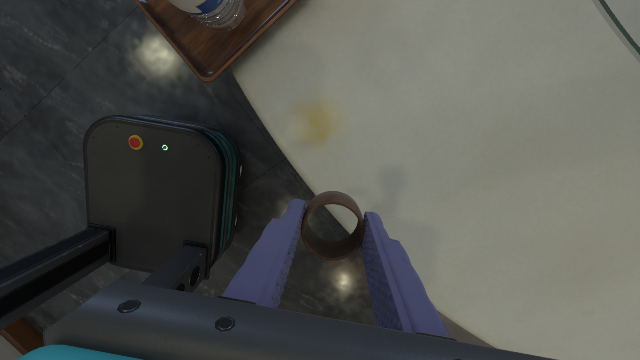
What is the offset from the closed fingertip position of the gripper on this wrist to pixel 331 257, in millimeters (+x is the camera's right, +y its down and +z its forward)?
(-2, 25, -15)

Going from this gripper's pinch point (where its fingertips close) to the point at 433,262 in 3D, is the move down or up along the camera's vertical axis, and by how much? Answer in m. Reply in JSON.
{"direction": "down", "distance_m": 0.088}

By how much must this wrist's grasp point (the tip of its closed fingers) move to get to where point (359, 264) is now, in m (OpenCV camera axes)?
(0.172, 0.358, 1.024)

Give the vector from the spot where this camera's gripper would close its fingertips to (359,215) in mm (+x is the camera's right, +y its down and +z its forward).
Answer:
(17, -7, -23)

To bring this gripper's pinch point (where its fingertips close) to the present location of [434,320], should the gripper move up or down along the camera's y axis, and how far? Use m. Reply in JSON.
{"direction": "down", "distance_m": 0.019}

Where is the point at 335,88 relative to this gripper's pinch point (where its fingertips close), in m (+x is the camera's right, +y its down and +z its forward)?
(0.010, -0.147, 0.132)

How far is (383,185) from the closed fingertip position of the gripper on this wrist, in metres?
0.177

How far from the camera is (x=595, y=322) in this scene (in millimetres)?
393

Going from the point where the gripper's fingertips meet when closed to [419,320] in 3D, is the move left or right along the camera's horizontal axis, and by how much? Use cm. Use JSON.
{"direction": "right", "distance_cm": 2.5}

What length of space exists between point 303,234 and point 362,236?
0.135ft

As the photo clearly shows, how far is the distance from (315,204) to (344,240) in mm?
47

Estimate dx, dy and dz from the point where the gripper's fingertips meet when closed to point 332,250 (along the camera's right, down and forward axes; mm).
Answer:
(0, 22, -5)

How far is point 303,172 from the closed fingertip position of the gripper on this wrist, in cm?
16.8

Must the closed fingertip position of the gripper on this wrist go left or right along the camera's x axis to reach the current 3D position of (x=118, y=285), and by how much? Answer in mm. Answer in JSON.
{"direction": "left", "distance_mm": 64}

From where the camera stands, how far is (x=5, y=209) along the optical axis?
1.267 metres

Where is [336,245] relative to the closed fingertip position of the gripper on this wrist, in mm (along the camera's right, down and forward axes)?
(3, 20, 3)

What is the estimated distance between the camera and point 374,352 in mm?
64

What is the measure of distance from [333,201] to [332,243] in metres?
0.048

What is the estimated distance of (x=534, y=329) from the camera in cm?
40.1

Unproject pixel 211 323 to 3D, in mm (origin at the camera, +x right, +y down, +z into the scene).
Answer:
(-26, 35, 65)
